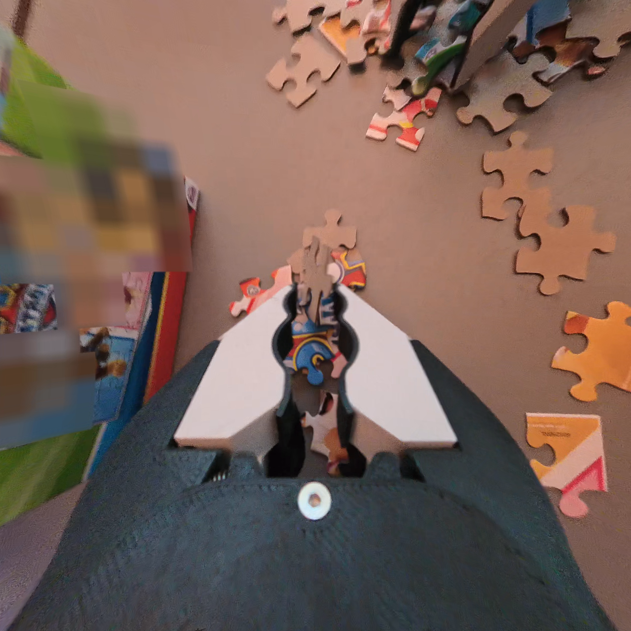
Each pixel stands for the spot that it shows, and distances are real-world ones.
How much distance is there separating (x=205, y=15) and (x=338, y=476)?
0.34 metres

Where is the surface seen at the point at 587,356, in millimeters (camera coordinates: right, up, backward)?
(143, -22, -141)

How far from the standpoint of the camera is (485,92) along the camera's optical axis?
0.16 metres

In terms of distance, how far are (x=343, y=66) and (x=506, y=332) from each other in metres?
0.20

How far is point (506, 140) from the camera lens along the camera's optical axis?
0.15 meters

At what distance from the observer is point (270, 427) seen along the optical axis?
69 mm

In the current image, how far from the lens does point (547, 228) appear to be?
0.479 ft

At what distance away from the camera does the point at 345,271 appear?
0.542 ft

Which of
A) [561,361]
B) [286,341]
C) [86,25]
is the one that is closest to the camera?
[286,341]

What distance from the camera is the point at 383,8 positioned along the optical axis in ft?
0.54

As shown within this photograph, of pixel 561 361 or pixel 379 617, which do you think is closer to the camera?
pixel 379 617

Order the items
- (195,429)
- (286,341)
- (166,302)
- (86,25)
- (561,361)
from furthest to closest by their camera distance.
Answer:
(86,25), (166,302), (561,361), (286,341), (195,429)

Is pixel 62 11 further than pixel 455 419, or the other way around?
pixel 62 11

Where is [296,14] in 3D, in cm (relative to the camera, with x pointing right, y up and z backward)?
(-1.4, 20.3, -18.1)

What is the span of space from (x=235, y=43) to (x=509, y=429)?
1.015 ft

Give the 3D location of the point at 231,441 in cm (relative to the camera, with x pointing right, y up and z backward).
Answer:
(-2.0, -3.0, -6.3)

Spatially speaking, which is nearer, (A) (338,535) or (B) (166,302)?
(A) (338,535)

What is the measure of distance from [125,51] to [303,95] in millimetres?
158

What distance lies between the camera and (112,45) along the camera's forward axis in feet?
0.70

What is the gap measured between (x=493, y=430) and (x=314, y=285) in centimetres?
9.8

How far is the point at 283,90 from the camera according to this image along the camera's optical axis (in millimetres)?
183

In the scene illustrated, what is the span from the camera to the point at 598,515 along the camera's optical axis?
0.14 meters

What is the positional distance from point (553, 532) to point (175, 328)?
198 mm
